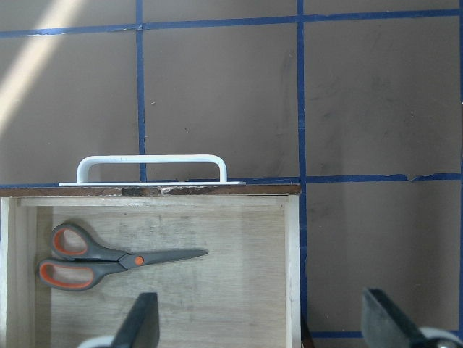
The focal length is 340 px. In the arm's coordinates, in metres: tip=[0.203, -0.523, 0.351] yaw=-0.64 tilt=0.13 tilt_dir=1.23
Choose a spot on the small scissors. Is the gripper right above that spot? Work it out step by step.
Small scissors: pixel (98, 261)
Going straight down, the gripper lands at: (253, 228)
Gap right in the image ≈ -0.182 m
Gap up in the image ≈ -0.034 m
Image right, in the arm's axes = (cos(yaw), sin(yaw)) = (cos(-0.64), sin(-0.64)) = (0.802, -0.597)
Image up, in the arm's axes = (-sin(yaw), cos(yaw)) = (0.597, 0.802)
Move = gap right × image right + gap up × image up = -0.182 × (0.802, -0.597) + (-0.034) × (0.597, 0.802) = (-0.166, 0.081) m
Target = tip + move = (0.203, -0.523) + (-0.166, 0.081) = (0.037, -0.442) m
Length of the move = √((-0.166)² + 0.081²) = 0.185 m
Lined up (within 0.02 m)? 0.185 ≥ 0.02, so no
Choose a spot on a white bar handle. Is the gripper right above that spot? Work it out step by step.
White bar handle: pixel (90, 161)
Going straight down, the gripper lands at: (253, 228)
Gap right in the image ≈ -0.176 m
Gap up in the image ≈ 0.081 m
Image right, in the arm's axes = (cos(yaw), sin(yaw)) = (cos(-0.64), sin(-0.64)) = (0.802, -0.597)
Image up, in the arm's axes = (-sin(yaw), cos(yaw)) = (0.597, 0.802)
Move = gap right × image right + gap up × image up = -0.176 × (0.802, -0.597) + 0.081 × (0.597, 0.802) = (-0.093, 0.170) m
Target = tip + move = (0.203, -0.523) + (-0.093, 0.170) = (0.110, -0.353) m
Length of the move = √((-0.093)² + 0.170²) = 0.194 m
Lined up (within 0.02 m)? 0.194 ≥ 0.02, so no
